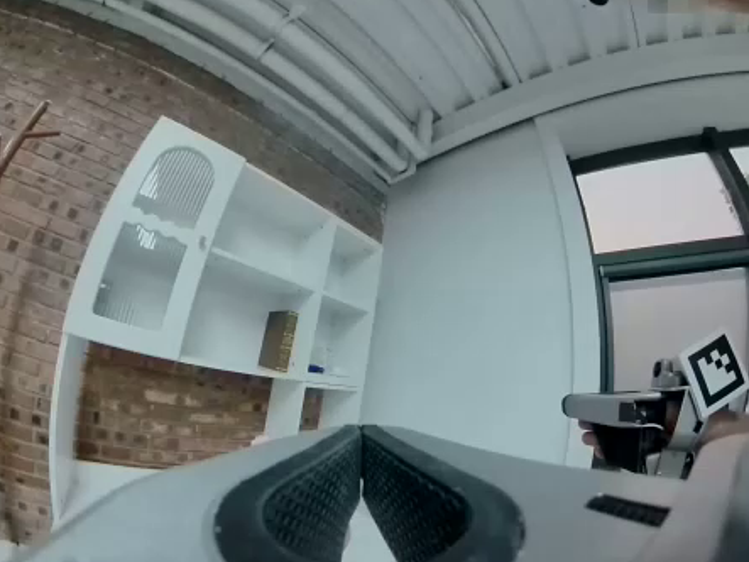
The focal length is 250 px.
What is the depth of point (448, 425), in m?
1.03
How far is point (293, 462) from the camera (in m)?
0.07
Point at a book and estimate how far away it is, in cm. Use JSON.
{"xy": [279, 330], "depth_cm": 92.5}
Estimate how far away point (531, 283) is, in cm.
96.2
